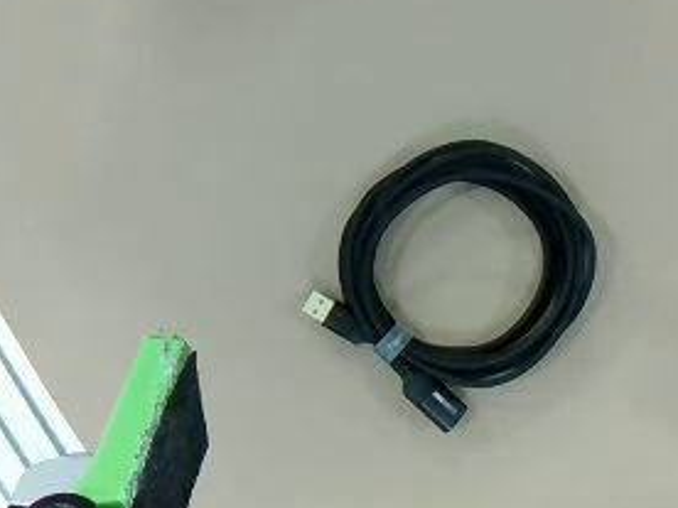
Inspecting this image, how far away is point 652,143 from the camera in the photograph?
445mm

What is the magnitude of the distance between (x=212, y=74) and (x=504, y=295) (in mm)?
193

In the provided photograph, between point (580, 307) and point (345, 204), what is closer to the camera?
point (580, 307)

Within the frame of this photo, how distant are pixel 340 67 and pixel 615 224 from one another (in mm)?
166

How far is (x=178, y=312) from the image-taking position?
0.462m

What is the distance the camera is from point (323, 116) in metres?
0.461

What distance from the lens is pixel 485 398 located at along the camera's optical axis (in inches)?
17.57

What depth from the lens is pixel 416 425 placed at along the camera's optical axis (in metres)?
0.448

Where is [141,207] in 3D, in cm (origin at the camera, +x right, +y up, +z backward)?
(-10.6, 2.3, -46.7)

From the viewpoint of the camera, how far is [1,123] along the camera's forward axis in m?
0.478

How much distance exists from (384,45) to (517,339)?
0.551 feet

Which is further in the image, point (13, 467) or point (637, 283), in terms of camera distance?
point (13, 467)

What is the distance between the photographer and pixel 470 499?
44.4 cm

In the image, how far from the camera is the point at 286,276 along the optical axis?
1.504ft

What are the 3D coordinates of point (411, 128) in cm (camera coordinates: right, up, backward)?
(3.7, 6.5, -45.6)

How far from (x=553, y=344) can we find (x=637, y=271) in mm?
64

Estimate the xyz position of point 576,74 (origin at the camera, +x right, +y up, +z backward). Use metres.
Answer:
(0.125, 0.093, -0.450)

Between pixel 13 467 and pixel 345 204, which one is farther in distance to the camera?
pixel 13 467

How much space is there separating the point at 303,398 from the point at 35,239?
16.9 cm

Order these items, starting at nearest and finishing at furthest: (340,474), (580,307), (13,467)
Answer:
(580,307), (340,474), (13,467)

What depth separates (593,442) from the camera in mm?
440

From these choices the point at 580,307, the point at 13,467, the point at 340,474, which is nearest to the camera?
the point at 580,307

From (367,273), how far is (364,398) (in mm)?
65
